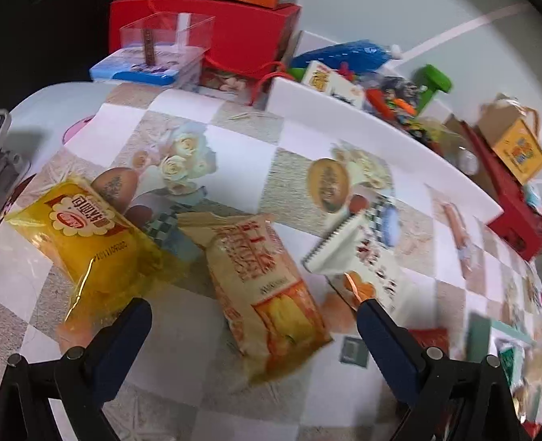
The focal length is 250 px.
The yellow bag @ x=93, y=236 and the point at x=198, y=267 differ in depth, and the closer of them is the yellow bag @ x=93, y=236.
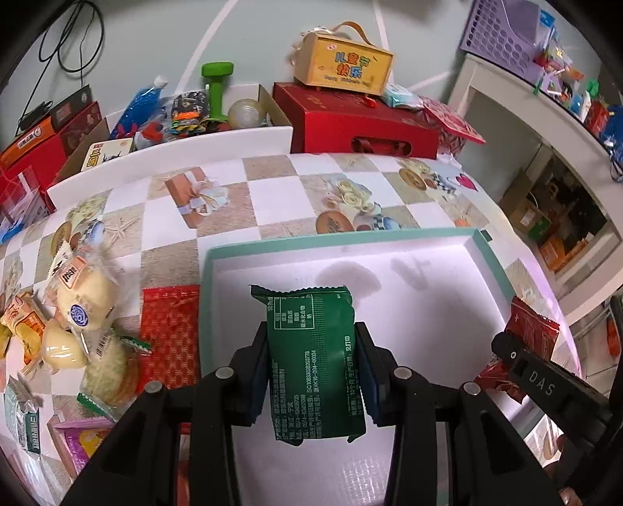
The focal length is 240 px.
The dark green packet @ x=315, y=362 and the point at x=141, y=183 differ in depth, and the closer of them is the dark green packet @ x=315, y=362.
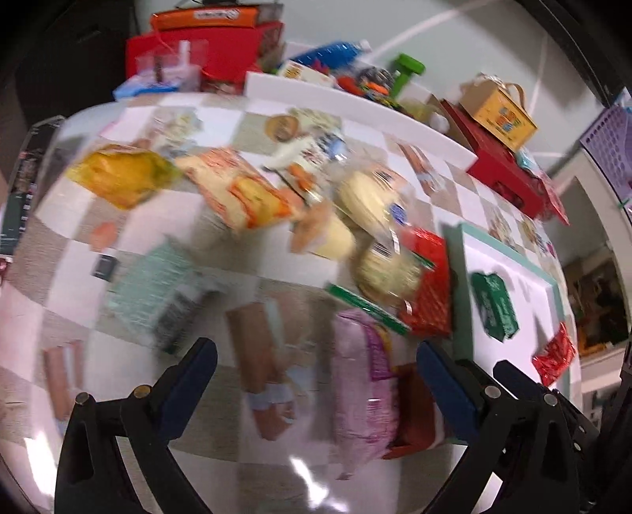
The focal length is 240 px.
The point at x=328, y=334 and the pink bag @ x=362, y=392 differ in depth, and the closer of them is the pink bag @ x=362, y=392.
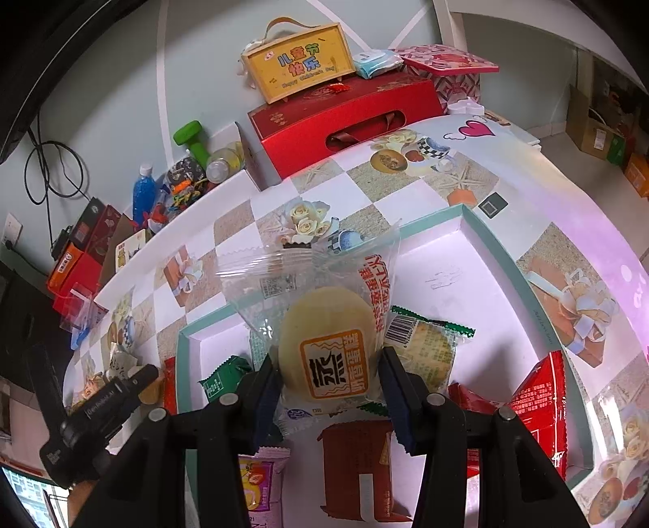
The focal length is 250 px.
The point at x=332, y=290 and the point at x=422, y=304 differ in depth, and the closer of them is the point at x=332, y=290.
